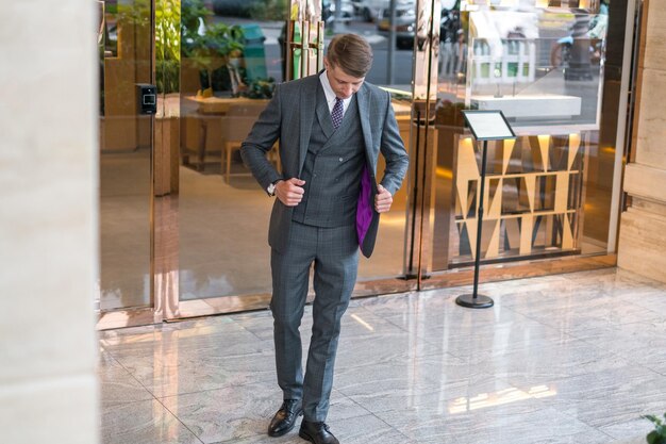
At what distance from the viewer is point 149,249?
20.0ft

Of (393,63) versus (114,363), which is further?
(393,63)

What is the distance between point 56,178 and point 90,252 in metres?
0.08

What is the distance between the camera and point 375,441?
4473mm

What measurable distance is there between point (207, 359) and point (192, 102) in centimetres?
156

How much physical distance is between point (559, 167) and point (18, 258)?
698 cm

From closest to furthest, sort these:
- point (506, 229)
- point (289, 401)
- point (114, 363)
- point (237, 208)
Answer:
1. point (289, 401)
2. point (114, 363)
3. point (237, 208)
4. point (506, 229)

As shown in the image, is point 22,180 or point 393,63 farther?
point 393,63

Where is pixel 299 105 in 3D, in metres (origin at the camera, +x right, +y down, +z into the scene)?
(-0.14, -0.48, 4.19)

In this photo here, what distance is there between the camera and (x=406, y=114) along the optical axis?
6.86 m

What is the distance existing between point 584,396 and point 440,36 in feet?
9.12

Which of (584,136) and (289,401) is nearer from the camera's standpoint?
(289,401)

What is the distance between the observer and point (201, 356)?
18.3 feet

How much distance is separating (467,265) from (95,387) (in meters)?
6.44

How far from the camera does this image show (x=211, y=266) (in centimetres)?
638

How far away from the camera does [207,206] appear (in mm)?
6262

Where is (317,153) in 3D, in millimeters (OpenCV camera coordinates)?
(-65, -285, 4207)

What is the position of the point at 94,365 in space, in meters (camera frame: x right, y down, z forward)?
(-0.24, 0.14, 1.01)

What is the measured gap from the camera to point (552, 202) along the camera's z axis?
766cm

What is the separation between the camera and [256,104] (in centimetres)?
631

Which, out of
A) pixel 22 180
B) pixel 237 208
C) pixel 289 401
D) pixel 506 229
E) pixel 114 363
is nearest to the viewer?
pixel 22 180

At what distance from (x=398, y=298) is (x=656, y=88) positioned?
2.55 metres

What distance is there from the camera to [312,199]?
4.23 metres
